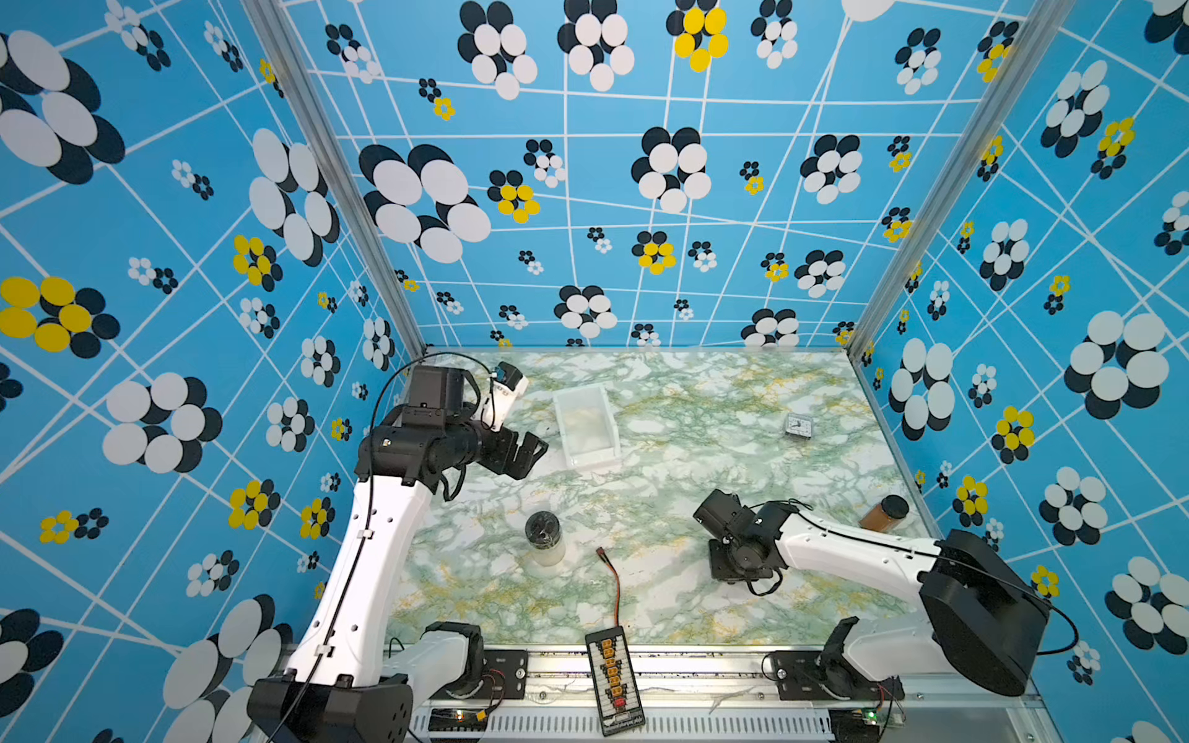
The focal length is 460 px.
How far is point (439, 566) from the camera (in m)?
0.87
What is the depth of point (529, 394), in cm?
113.5
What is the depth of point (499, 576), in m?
0.86
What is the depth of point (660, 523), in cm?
92.0
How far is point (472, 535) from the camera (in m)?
0.91
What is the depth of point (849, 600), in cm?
82.0
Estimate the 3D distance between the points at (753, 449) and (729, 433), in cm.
6.4
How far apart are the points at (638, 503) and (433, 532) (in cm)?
41.9
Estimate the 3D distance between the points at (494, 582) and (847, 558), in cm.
60.9
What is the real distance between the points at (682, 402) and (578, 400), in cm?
26.6
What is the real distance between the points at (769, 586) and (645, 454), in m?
0.36
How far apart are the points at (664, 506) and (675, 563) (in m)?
0.12
